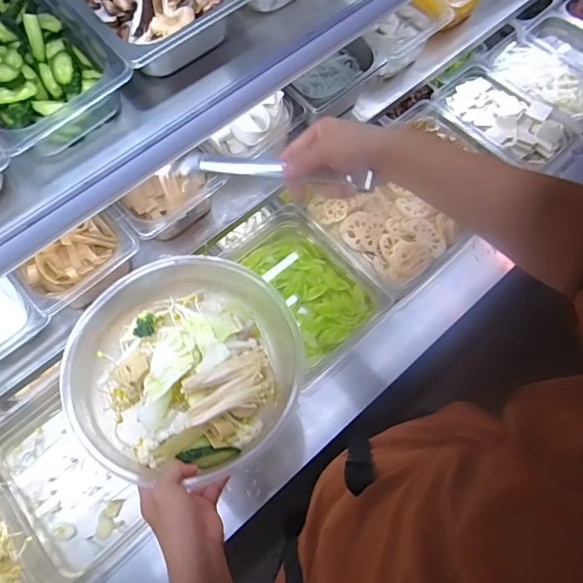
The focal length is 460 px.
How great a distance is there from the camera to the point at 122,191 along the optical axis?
1.981 feet

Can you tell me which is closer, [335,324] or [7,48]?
[7,48]

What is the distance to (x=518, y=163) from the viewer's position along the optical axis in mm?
1103

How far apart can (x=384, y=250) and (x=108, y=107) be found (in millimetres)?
598

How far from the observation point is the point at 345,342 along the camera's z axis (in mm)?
959

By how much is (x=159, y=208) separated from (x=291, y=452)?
654 mm

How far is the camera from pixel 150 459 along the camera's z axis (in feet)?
1.881

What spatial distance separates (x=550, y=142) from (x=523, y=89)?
6.73 inches

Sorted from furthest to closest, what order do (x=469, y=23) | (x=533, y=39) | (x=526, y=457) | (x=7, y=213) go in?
(x=533, y=39)
(x=469, y=23)
(x=7, y=213)
(x=526, y=457)

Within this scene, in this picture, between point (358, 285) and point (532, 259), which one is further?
point (358, 285)

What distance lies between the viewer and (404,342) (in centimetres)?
95.8

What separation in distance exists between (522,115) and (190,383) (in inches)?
40.23

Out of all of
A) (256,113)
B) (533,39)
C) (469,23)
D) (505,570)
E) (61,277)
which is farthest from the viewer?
(533,39)

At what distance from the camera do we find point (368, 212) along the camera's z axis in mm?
1021

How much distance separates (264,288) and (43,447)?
60.8 centimetres

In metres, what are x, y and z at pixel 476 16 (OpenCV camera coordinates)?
(0.407, -0.604, 1.022)

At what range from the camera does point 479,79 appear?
120.0 cm

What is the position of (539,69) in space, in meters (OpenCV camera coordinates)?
(0.645, -0.576, 1.208)

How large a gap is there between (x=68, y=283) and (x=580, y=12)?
5.236ft

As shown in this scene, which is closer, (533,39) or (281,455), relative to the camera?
(281,455)

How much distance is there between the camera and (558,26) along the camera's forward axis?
1.367m

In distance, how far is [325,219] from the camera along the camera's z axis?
3.334ft

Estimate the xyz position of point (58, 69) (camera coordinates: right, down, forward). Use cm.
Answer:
(-27.5, -26.1, 54.8)
